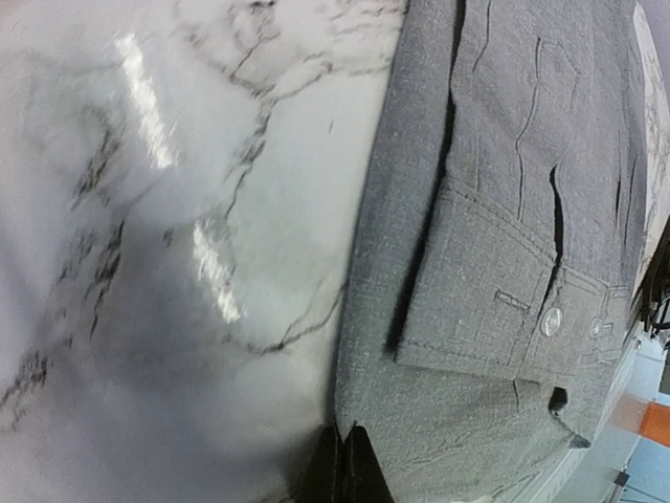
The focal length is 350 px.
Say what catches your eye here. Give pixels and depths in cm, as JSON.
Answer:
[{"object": "desk", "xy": [158, 263], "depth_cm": 6.8}, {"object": "grey shirt", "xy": [503, 210], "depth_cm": 11.2}]

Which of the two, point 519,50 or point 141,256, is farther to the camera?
point 519,50

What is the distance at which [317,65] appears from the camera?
80mm

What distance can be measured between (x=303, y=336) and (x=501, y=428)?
113mm

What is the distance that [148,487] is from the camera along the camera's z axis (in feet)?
0.228

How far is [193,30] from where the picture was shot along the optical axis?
0.064 m

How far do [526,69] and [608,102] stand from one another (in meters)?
0.116

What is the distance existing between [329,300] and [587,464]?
1.231 feet

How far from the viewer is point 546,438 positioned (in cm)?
17.1

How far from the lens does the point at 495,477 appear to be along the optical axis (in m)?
0.150

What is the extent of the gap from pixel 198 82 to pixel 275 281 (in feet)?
0.162

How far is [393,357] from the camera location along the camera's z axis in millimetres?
101

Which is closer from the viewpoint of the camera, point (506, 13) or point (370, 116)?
point (370, 116)

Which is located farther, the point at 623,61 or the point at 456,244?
the point at 623,61

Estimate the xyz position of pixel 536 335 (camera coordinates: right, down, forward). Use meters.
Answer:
(0.084, 0.033, 0.135)

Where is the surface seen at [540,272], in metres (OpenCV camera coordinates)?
(0.081, 0.006, 0.128)

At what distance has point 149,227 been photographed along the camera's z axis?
0.067m

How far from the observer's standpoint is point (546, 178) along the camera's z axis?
0.415ft
